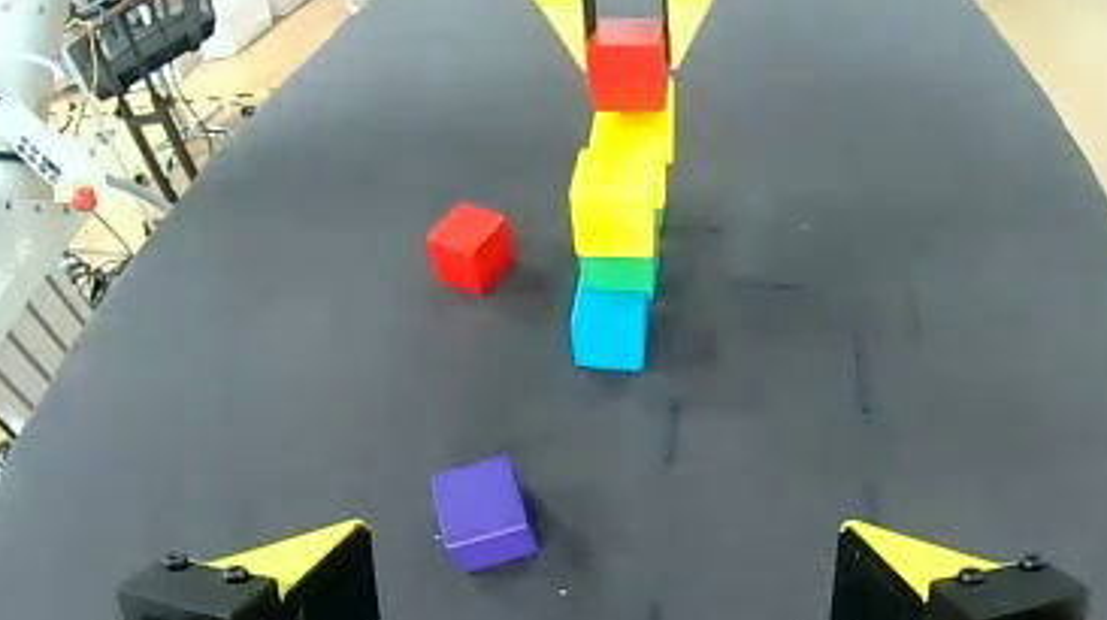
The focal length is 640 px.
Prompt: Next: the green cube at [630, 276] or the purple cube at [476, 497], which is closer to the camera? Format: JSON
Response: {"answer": "purple cube"}

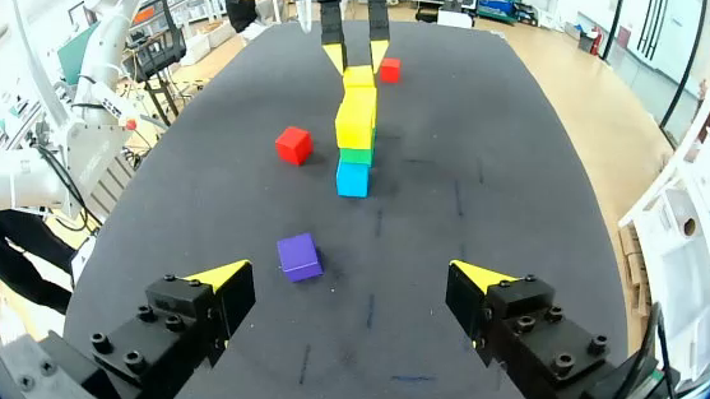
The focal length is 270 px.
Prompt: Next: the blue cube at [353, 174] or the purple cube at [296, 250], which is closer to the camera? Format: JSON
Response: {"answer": "purple cube"}

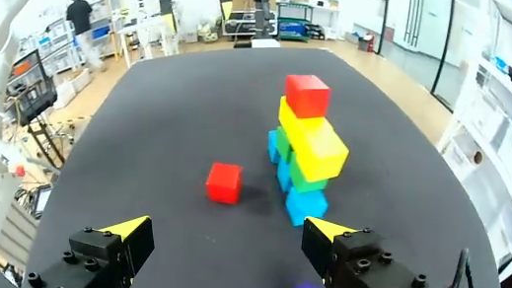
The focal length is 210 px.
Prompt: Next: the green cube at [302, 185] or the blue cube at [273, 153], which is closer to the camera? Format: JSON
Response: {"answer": "green cube"}

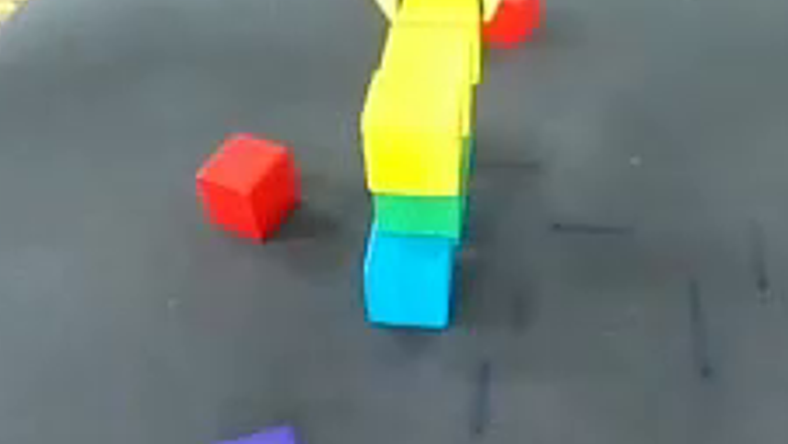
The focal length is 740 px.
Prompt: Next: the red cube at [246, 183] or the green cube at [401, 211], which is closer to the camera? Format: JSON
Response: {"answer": "green cube"}

